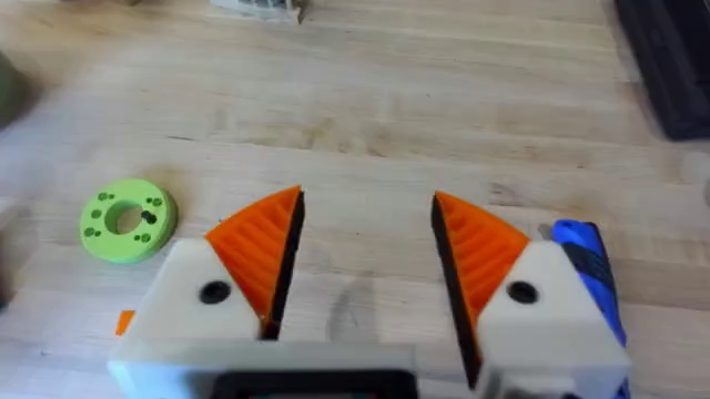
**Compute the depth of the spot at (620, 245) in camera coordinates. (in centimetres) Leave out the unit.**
43

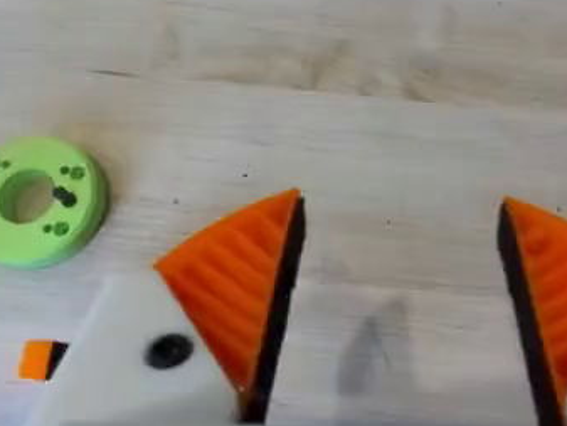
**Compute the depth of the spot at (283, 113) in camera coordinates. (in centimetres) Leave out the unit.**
45

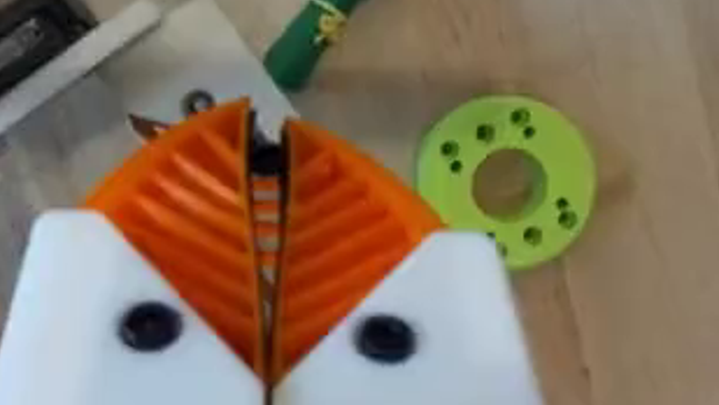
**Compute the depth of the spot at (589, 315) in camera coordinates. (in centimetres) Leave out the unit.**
48

